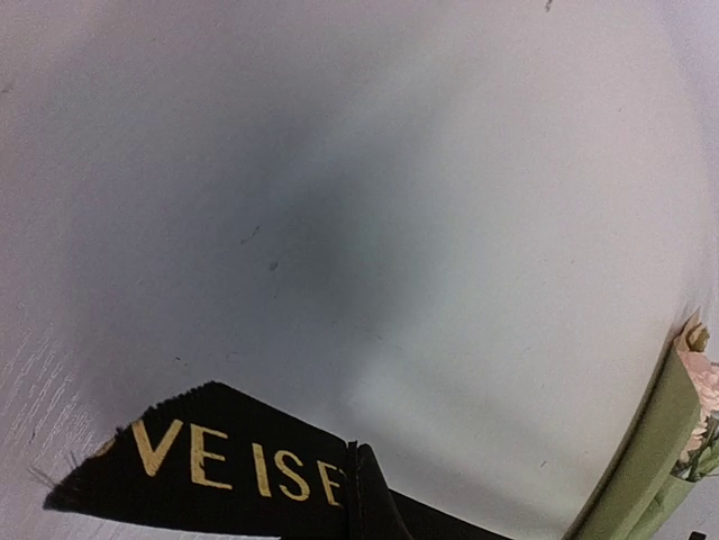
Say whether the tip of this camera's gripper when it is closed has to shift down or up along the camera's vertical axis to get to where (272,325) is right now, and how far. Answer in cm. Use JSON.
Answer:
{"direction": "up", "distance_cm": 3.4}

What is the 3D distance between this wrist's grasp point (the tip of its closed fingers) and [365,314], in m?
0.045

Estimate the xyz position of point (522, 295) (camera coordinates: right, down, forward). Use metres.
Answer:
(0.075, 0.014, 0.154)

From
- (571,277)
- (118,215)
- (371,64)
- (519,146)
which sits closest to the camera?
(118,215)

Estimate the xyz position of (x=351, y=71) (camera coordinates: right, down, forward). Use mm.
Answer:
(0, -59, 108)

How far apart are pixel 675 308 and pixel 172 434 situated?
1.330 feet

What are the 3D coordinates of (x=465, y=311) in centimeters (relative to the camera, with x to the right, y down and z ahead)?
(4.4, 1.8, 14.0)

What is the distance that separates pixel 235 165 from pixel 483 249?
3.72 inches

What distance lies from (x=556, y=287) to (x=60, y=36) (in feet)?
0.703

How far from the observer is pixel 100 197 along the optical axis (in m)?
0.083

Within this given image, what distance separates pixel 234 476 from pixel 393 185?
0.094 metres

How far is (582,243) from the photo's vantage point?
6.80 inches

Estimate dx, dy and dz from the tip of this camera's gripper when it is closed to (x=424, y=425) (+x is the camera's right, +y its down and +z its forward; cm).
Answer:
(2.9, 1.2, 4.5)

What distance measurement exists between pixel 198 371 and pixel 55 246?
5.2cm

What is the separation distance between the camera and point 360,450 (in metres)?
0.086

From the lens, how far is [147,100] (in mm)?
85

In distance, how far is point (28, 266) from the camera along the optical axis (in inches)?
2.98

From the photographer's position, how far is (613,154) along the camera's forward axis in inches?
7.18

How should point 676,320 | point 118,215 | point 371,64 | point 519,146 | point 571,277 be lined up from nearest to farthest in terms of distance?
point 118,215, point 371,64, point 519,146, point 571,277, point 676,320

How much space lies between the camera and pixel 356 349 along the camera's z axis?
12.1 centimetres

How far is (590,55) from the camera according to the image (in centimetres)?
16.6

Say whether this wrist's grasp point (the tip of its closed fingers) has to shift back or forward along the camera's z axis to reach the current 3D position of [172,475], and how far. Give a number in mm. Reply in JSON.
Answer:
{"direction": "back", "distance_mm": 39}

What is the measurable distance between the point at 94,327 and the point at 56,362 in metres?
0.016

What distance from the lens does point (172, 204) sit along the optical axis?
9.2 cm

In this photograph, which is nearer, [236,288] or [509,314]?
[236,288]

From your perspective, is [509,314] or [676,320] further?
[676,320]
